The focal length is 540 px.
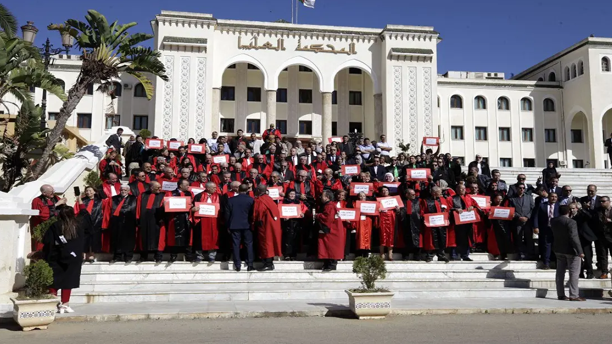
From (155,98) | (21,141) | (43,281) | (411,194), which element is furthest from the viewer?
(155,98)

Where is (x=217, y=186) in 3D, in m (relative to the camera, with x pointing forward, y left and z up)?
(11.94, 1.94, -0.32)

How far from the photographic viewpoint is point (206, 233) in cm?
1060

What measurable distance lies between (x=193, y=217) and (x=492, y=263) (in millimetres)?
6105

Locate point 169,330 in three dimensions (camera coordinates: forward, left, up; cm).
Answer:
(695, 173, -201)

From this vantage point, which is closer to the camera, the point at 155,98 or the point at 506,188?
the point at 506,188

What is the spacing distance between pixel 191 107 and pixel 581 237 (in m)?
21.0

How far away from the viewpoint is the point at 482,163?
16.3 m

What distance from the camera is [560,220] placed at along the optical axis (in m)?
9.47

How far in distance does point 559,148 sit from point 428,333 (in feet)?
107

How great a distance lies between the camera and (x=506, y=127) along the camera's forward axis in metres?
35.5

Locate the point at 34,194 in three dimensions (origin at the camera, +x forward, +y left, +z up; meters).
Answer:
(10.37, 5.13, -0.42)

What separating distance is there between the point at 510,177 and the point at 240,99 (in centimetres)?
1708

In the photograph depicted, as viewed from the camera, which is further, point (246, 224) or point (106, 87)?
point (106, 87)

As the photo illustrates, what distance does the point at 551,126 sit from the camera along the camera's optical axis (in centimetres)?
3565

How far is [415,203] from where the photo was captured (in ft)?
37.8

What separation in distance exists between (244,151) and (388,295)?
28.6 ft

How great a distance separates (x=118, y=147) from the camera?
17.3 m

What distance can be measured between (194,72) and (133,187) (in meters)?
17.1

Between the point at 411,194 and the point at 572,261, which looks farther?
the point at 411,194

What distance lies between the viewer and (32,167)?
560 inches

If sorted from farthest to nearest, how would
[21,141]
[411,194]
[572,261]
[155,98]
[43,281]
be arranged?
1. [155,98]
2. [21,141]
3. [411,194]
4. [572,261]
5. [43,281]

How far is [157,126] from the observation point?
2720 centimetres
